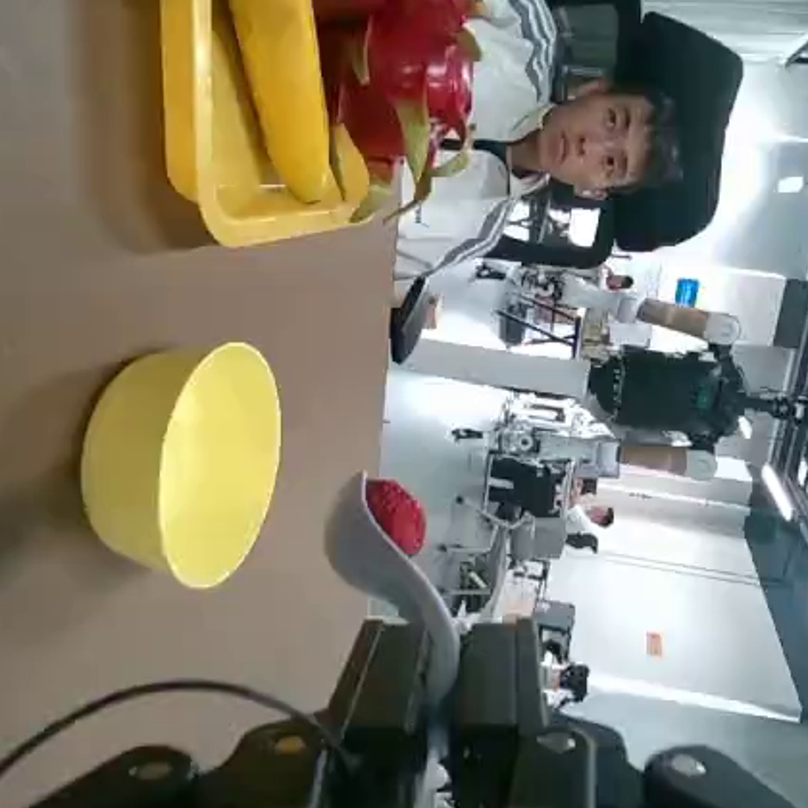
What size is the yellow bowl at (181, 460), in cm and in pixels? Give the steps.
Actual size: about 10.5 cm
Edge pixels: (180, 349), (180, 581)
Apparent size = 581 - 349 = 232 px
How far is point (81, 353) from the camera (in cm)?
31.5
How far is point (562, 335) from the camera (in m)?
5.56
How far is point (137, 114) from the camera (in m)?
0.33
